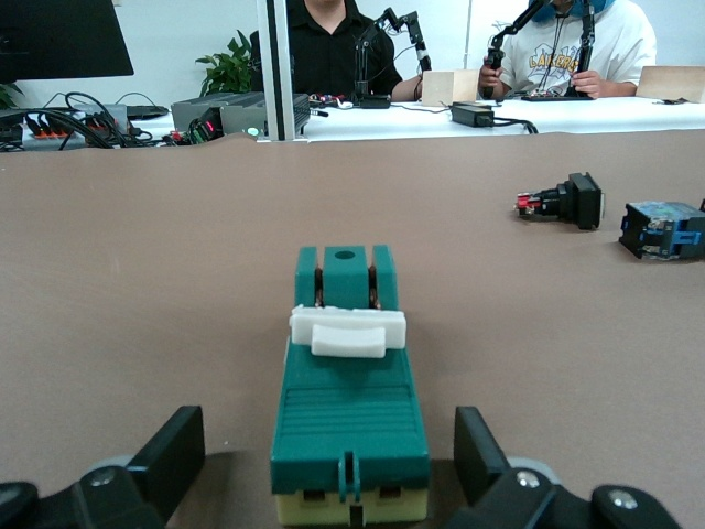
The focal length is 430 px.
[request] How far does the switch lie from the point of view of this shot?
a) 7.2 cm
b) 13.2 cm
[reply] b) 13.2 cm
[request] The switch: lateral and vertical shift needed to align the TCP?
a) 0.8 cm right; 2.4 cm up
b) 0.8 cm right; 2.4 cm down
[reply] a) 0.8 cm right; 2.4 cm up
